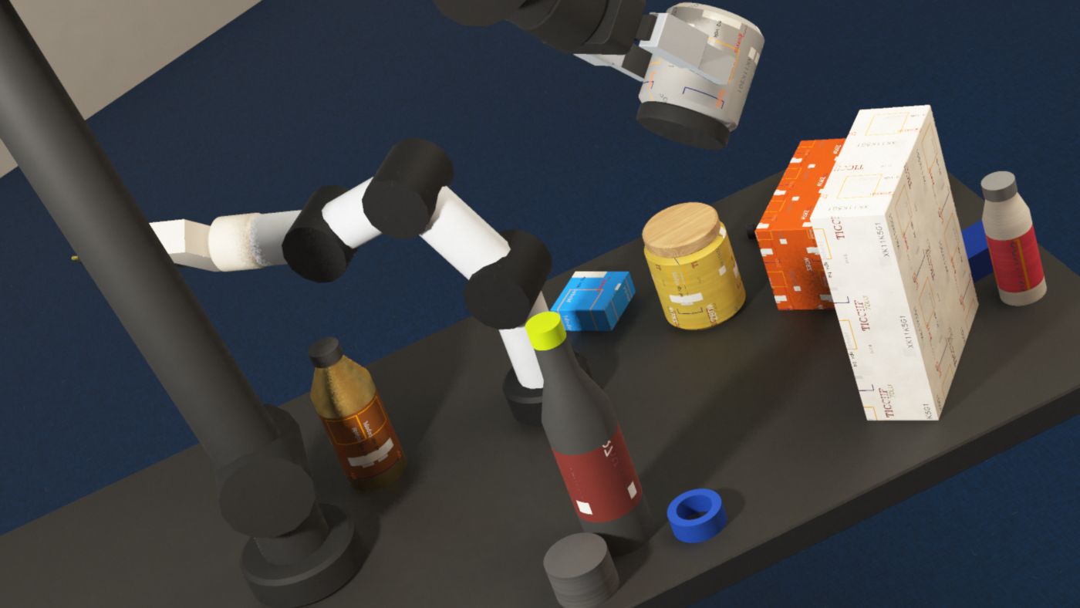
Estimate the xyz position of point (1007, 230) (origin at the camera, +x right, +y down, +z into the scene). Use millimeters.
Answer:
(416, -66, 1971)

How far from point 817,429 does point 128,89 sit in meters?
2.904

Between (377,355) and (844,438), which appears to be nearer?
(844,438)

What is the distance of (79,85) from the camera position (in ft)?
14.789

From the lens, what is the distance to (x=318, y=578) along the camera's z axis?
1.959m

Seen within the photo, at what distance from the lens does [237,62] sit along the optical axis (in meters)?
4.541

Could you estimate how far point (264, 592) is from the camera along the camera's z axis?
1.972 m

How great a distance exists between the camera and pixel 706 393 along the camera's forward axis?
6.733 feet

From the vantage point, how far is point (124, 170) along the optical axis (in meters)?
4.285

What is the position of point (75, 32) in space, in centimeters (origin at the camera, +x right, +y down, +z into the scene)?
(-93.9, -55.0, 447.5)

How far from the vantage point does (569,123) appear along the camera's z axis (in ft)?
12.755

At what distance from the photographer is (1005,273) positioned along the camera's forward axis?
78.76 inches

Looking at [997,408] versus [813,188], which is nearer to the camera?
[997,408]

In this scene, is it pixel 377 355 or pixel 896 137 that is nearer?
pixel 896 137

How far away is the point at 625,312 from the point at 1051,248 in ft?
3.744

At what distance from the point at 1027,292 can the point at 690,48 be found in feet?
1.454

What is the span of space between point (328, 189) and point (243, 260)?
4.16 inches
